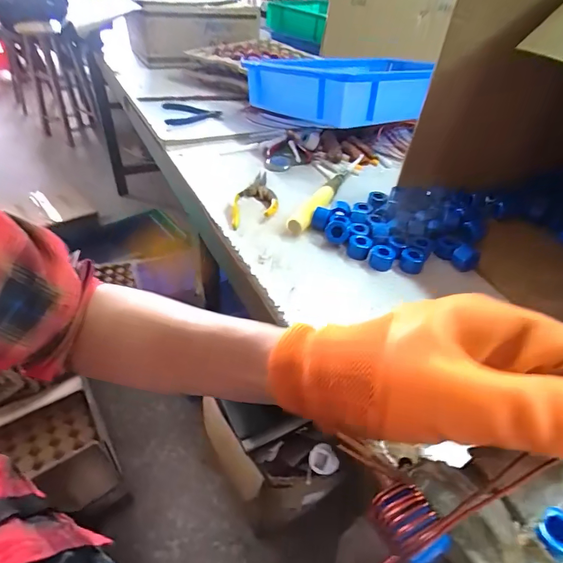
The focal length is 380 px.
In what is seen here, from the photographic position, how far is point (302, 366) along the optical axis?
0.196 meters

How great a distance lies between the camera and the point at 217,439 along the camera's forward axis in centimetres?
78.8

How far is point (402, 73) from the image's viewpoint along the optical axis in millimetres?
650

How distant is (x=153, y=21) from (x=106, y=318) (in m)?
1.157

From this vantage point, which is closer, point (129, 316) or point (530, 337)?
point (530, 337)

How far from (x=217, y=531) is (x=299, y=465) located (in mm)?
287

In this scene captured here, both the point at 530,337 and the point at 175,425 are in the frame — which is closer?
the point at 530,337

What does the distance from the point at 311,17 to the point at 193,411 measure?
1.527 metres

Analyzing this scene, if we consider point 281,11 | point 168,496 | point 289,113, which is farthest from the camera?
point 281,11

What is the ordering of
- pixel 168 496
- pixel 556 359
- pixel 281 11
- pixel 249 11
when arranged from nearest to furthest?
pixel 556 359 < pixel 168 496 < pixel 249 11 < pixel 281 11

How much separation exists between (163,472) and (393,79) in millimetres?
991

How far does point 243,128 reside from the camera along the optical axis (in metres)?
0.751

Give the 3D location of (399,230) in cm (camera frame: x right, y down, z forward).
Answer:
(14.5, -6.3, 46.8)

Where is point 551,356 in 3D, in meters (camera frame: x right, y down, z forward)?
(0.116, 0.032, 0.164)

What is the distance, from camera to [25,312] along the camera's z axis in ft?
0.866

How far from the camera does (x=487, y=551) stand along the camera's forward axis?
0.516 ft

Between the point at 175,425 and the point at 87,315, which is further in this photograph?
the point at 175,425

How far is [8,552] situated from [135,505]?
0.672 metres

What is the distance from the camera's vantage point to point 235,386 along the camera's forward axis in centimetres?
24.7

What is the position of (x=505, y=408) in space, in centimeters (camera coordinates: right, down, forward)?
(8.7, 4.9, 14.8)

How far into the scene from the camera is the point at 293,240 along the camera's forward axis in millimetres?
473

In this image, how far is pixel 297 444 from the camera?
0.709m

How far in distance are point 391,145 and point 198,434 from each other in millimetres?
840
